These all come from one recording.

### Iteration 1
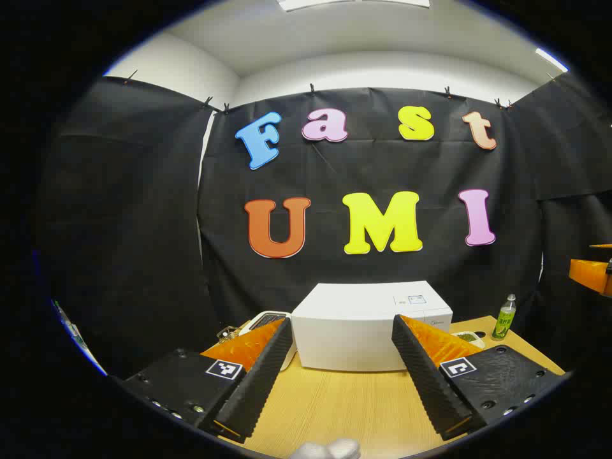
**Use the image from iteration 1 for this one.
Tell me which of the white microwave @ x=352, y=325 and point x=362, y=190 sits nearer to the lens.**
the white microwave @ x=352, y=325

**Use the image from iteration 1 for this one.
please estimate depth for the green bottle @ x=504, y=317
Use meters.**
0.337 meters


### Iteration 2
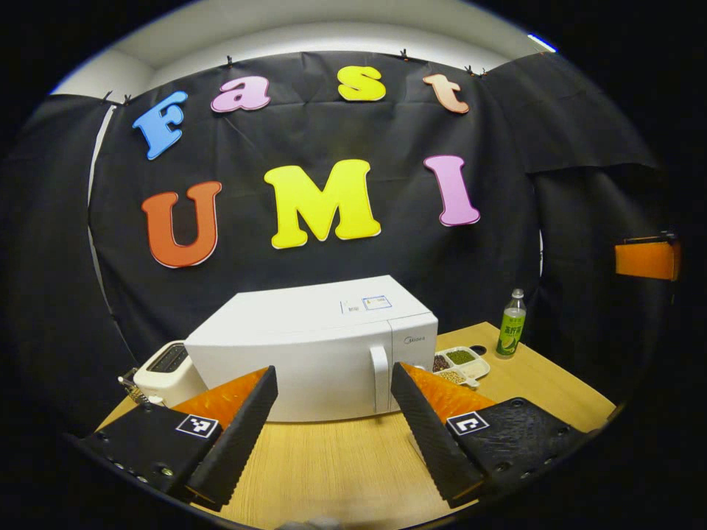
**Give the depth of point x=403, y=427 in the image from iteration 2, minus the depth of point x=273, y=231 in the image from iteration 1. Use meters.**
-0.553 meters

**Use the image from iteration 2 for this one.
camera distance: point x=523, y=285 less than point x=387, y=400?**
no

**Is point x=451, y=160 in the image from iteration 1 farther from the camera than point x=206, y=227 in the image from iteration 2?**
yes

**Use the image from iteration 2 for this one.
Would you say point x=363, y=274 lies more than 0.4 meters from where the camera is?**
yes

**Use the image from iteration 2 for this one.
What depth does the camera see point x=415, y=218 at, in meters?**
0.732 meters

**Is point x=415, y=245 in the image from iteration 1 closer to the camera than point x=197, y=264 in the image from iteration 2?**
no

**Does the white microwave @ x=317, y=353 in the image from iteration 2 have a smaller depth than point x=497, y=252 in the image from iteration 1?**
yes

